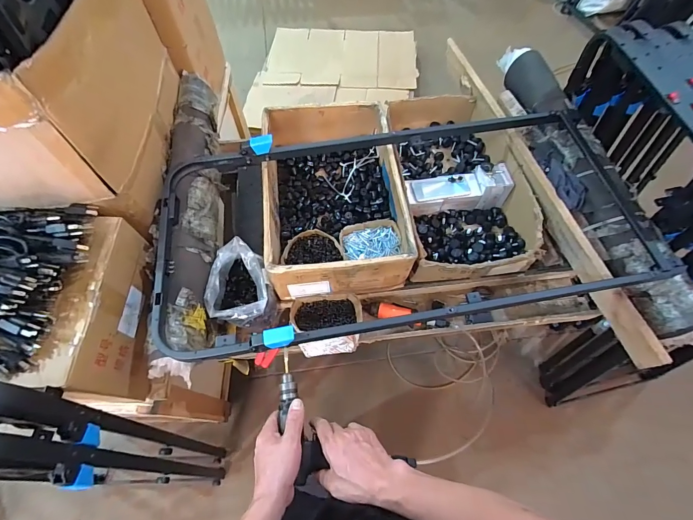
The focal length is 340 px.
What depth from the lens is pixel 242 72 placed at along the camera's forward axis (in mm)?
2400

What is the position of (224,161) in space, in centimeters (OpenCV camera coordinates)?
(-30.6, -24.7, 85.9)

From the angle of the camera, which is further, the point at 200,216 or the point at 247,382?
the point at 247,382

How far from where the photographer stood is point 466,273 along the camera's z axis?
84.1cm

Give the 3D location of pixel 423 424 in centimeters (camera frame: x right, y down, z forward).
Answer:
(31.5, 67.3, 139.5)

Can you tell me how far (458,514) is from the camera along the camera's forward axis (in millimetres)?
423

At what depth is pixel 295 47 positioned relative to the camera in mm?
2366

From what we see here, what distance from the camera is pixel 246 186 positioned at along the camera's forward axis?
3.572ft

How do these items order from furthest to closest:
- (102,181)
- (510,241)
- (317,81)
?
(317,81) → (510,241) → (102,181)

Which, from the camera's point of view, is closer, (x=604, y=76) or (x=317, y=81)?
(x=604, y=76)

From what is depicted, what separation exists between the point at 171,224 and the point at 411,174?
27.04 inches

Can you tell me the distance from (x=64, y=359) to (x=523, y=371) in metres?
1.59

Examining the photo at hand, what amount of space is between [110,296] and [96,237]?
0.13 m

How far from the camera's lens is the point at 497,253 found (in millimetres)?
923

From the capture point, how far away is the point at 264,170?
0.87 m

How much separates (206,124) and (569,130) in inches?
38.92

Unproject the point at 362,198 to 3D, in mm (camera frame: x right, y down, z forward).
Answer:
(48, -183, 1012)

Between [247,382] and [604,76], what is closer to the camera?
[604,76]

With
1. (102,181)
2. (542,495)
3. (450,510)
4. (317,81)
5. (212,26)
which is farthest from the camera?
(317,81)

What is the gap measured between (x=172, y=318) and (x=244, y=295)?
0.20 metres

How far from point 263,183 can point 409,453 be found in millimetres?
1206

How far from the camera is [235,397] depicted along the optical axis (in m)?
1.38

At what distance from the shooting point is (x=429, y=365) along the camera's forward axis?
141.3cm
